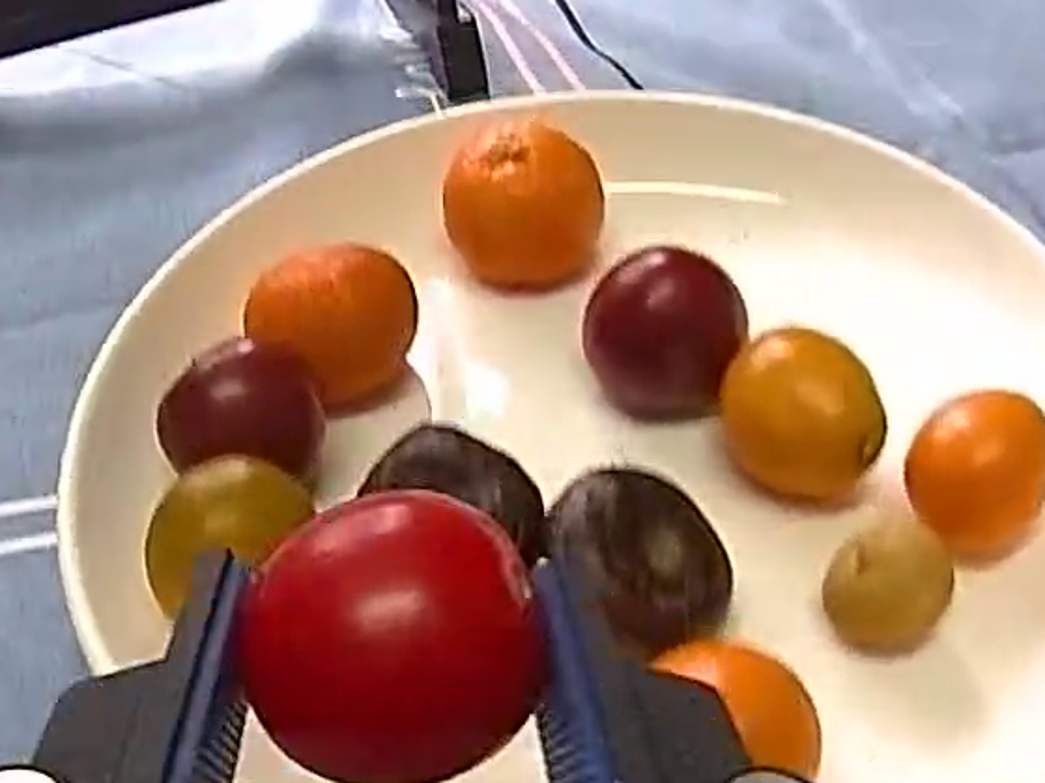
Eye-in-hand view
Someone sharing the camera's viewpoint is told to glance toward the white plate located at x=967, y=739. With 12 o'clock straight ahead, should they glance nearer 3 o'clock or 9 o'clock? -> 3 o'clock
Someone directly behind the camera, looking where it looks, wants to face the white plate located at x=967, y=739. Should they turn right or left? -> right
